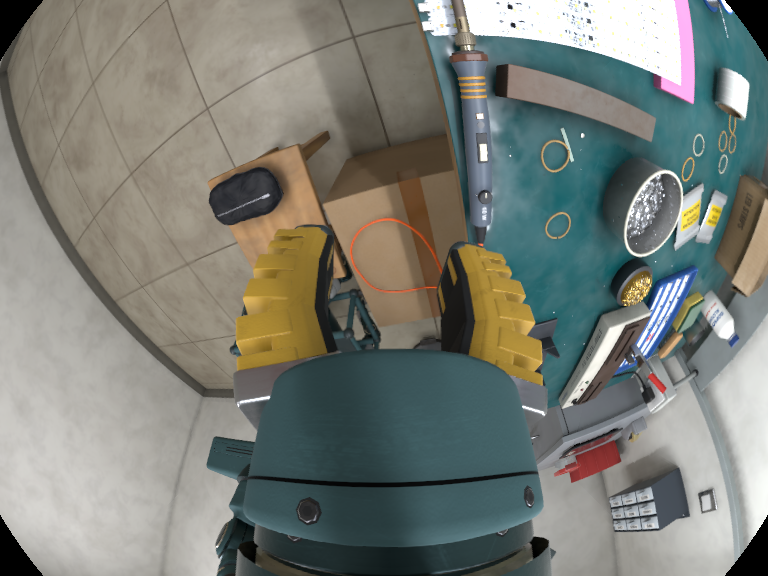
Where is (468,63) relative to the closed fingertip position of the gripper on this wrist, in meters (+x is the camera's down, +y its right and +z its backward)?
(-0.148, 0.056, -0.015)

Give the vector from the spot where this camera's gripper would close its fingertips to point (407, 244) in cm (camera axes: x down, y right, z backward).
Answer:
(-10.0, 5.5, -53.2)

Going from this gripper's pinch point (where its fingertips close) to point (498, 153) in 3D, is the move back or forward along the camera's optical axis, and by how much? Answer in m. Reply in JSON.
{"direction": "forward", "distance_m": 0.081}

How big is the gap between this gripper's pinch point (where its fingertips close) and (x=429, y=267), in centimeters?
59.1

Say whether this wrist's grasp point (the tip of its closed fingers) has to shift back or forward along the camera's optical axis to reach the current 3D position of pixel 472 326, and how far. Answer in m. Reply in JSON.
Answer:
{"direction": "back", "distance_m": 0.038}

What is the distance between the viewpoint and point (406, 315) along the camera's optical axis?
81.9 cm

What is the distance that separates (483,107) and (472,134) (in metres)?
0.024

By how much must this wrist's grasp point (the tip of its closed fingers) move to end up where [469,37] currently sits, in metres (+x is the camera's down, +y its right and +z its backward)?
(-0.167, 0.057, -0.004)

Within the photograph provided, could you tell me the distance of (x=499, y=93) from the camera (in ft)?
0.513

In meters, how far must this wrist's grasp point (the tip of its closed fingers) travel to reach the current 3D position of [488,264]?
0.043

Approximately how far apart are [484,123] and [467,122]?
0.043 ft

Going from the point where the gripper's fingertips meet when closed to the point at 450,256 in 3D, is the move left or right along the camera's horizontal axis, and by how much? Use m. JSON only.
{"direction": "right", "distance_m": 0.027}

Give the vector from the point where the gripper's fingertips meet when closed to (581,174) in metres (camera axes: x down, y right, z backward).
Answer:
(-0.108, 0.195, -0.083)

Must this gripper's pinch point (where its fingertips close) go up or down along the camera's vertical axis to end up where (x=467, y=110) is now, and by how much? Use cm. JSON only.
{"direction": "up", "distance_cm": 12.5}

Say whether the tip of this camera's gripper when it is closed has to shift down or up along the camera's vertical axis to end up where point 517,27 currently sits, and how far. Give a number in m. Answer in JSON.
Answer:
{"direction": "up", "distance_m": 0.195}

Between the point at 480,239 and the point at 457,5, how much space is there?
206 mm

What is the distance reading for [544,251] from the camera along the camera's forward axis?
26.5 centimetres

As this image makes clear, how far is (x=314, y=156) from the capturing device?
88.2 centimetres

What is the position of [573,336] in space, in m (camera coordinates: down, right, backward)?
(0.082, 0.322, -0.373)

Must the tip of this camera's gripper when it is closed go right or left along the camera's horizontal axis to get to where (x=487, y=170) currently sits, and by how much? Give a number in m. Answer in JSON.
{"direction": "right", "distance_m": 0.081}
